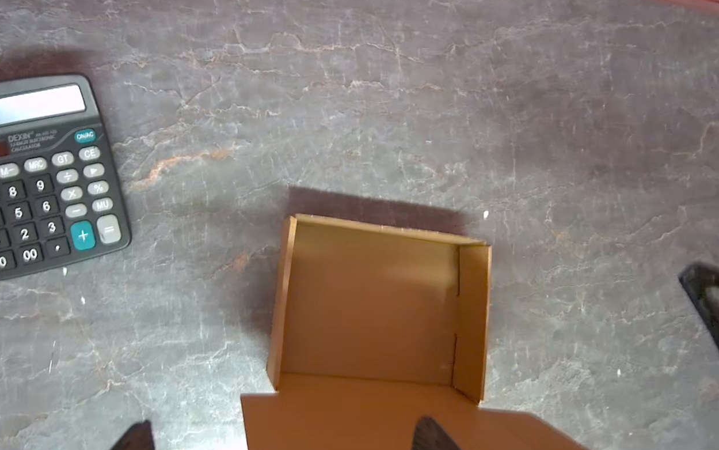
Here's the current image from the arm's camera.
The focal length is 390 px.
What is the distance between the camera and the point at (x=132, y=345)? 31.9 cm
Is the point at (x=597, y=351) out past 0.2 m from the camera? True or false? true
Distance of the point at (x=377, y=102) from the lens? 42.6 cm
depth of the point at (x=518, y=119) 49.1 cm
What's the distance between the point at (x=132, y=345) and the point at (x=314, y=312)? 17.1 cm
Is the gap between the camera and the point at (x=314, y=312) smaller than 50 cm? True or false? true
